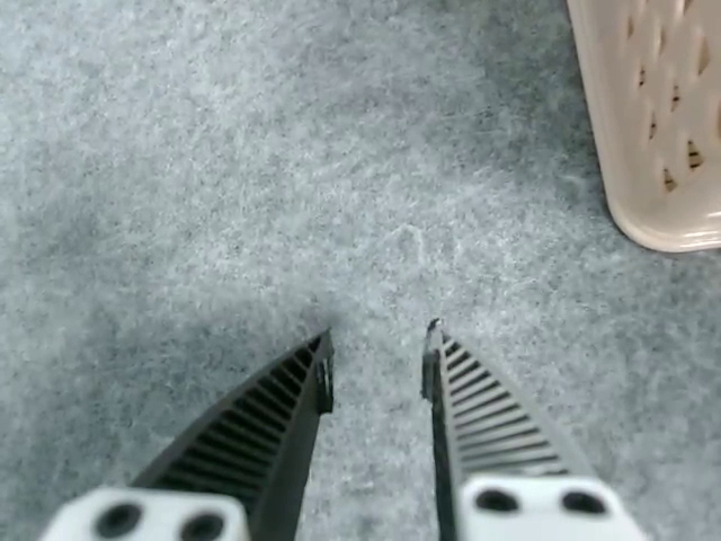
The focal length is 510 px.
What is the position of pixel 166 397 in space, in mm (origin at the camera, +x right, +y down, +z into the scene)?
(-68, 45, 180)

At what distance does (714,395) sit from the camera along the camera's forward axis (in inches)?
5.91

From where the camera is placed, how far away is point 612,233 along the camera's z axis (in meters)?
0.17

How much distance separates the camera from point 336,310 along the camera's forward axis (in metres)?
0.18

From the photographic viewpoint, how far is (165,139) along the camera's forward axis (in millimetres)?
204

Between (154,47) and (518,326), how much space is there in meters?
0.18

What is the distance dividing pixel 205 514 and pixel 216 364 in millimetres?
112

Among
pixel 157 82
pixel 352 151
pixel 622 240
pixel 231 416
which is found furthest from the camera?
pixel 157 82

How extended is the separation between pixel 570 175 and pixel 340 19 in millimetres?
107

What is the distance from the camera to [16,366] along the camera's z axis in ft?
0.63

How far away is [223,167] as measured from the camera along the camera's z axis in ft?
0.65

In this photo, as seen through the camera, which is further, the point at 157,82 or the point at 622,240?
the point at 157,82

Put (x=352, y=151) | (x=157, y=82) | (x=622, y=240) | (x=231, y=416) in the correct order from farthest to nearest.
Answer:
1. (x=157, y=82)
2. (x=352, y=151)
3. (x=622, y=240)
4. (x=231, y=416)

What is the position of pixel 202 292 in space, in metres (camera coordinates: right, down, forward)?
(-0.058, 0.009, 0.187)

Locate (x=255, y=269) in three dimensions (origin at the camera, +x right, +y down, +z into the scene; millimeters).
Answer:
(-38, 0, 185)

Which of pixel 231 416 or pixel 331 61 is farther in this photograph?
pixel 331 61

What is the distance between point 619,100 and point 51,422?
0.22 m

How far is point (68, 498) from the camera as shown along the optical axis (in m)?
0.18

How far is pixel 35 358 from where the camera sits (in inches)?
7.58

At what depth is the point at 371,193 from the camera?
18.3cm

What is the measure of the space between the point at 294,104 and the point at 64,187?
0.328 ft

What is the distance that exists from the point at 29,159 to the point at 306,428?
18.2cm

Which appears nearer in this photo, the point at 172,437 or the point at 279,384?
the point at 279,384
